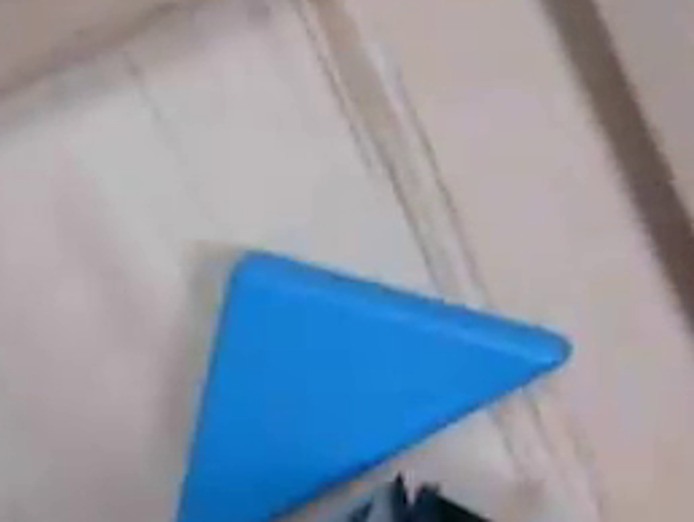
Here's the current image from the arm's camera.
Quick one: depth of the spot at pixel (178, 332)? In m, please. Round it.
Close to 0.12 meters.
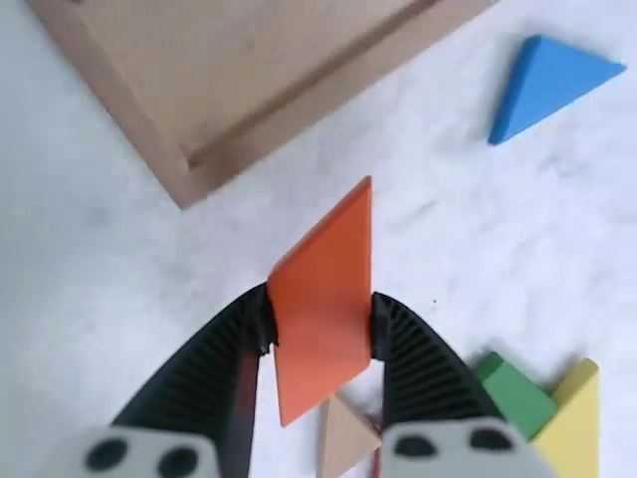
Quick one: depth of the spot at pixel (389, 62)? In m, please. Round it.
Close to 0.16 meters.
